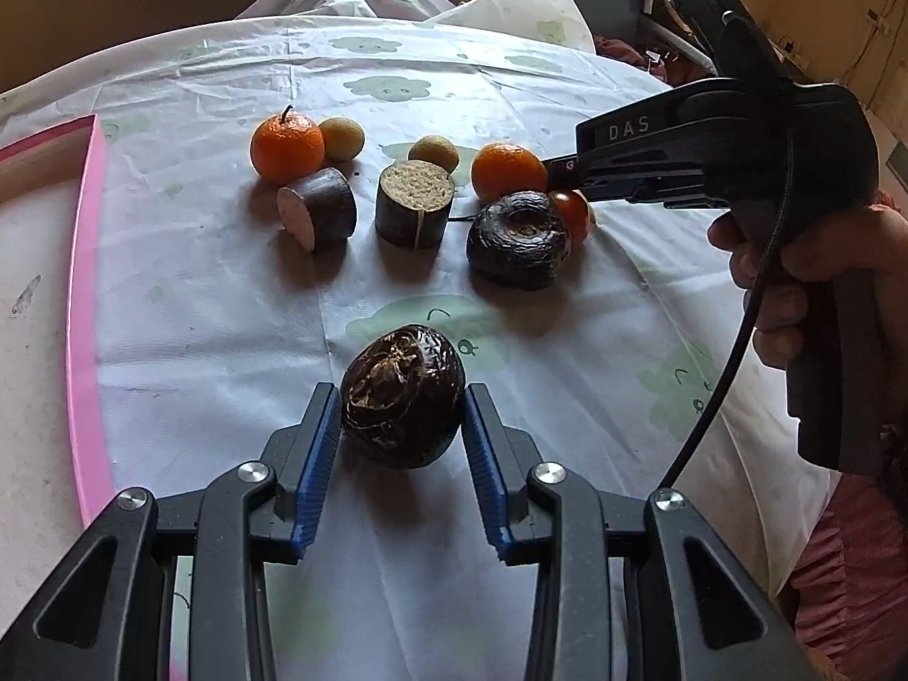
need width of the dark wrinkled fruit near (403, 386)
Use centimeters. It's about 4.0 centimeters across.
For my lab report, what is the width of the dark round fruit near (518, 239), in centimeters? Best guess: 4.2 centimeters.
